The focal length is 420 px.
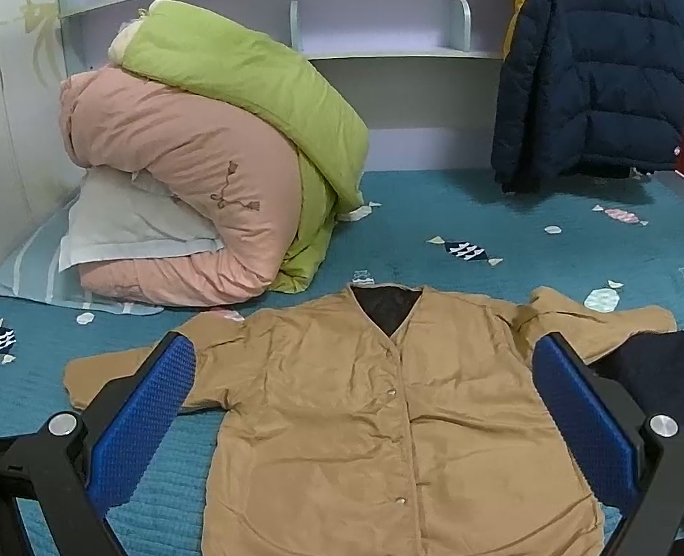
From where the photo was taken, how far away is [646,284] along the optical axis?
2.400 ft

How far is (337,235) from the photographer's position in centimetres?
98.6

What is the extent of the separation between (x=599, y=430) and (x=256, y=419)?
0.522m

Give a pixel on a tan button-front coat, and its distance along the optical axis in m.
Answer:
[386,433], 0.526 m

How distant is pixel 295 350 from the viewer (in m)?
0.664

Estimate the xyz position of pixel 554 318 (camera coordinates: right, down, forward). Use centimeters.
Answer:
(32.7, 7.2, 59.0)

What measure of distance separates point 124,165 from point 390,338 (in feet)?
1.888

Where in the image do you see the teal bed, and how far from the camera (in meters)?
[502, 222], 0.992 meters

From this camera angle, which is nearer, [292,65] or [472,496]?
[472,496]

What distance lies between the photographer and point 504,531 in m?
0.387

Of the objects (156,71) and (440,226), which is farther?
(440,226)

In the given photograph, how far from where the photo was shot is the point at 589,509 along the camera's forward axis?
375mm

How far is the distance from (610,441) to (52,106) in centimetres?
136.6

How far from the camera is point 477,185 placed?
1165 millimetres

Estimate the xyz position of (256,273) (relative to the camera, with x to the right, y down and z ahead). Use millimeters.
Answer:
(-152, -5, 730)

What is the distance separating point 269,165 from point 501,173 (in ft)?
1.963

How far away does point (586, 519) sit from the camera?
364 mm

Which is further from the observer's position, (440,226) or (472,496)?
(440,226)

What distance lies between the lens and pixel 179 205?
2.422ft
